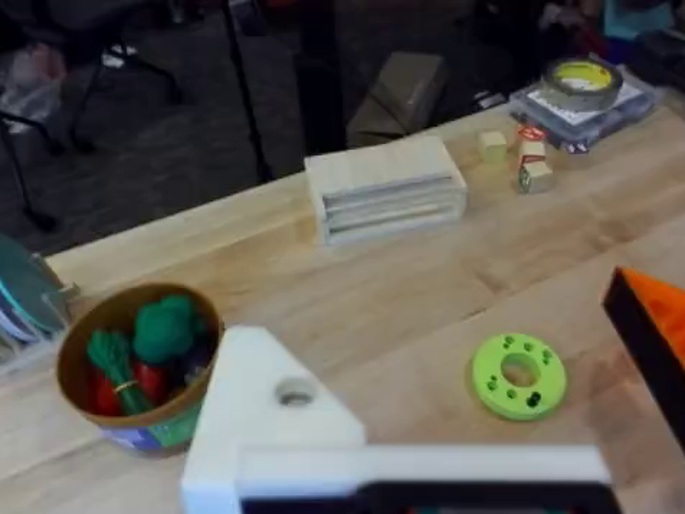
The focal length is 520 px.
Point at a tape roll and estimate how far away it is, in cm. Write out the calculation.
Pixel: (580, 81)
Edges: (543, 84), (622, 84)
Span in the image = 622 - 543 = 79 px
Real span ≈ 11.1 cm
Depth = focal length * real span / span in the image = 520 * 11.1 / 79 = 73.1 cm
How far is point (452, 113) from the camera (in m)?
2.346
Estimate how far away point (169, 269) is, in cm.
63.6
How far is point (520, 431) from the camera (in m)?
0.491
